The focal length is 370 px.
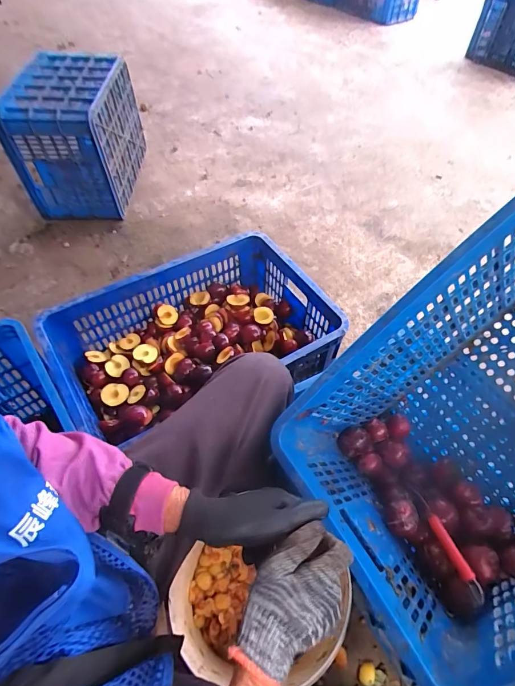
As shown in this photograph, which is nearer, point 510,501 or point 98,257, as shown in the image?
point 510,501

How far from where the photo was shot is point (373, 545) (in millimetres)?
477

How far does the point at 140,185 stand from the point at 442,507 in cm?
156.1

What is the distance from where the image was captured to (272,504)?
0.356m

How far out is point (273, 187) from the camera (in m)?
1.607

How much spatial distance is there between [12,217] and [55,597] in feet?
5.527

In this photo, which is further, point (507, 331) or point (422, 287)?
point (507, 331)

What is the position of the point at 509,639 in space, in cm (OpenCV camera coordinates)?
(29.6, 34.9, 39.6)

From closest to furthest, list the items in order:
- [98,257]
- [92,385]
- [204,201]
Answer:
[92,385] → [98,257] → [204,201]

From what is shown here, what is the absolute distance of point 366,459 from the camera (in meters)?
0.647

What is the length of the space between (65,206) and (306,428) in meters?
1.302

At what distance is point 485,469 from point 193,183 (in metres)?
1.517

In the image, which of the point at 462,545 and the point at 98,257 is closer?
the point at 462,545

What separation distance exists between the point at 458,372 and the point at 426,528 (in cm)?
28.8

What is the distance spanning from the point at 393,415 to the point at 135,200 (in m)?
1.315

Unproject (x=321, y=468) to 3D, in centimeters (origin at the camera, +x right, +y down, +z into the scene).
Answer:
(9.9, 19.4, 54.8)

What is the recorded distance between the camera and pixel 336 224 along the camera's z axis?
4.759ft

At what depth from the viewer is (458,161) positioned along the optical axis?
5.590ft

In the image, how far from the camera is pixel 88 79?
1432 mm

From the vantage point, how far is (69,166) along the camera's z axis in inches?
52.19

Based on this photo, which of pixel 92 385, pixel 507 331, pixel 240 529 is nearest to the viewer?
pixel 240 529

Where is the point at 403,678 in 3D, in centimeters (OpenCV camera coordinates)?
(26.4, 60.3, 60.5)

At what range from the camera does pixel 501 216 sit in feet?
1.415
